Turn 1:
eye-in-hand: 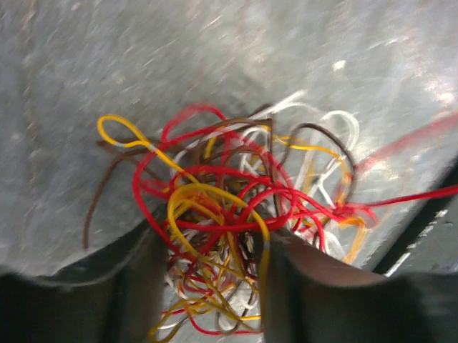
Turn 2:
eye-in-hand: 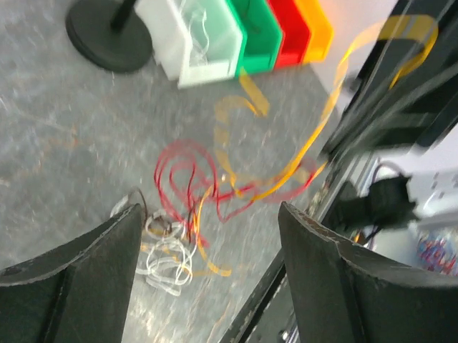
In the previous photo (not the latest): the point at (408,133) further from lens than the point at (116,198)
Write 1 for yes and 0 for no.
1
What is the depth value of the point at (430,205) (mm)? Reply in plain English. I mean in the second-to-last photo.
234 mm.
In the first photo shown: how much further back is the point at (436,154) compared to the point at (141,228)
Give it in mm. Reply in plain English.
Something like 103 mm.
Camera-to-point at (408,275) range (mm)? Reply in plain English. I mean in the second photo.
The point at (408,275) sits about 69 mm away.
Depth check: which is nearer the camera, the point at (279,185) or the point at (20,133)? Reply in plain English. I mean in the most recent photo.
That's the point at (20,133).
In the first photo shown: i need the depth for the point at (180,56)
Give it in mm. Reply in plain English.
128 mm from the camera.
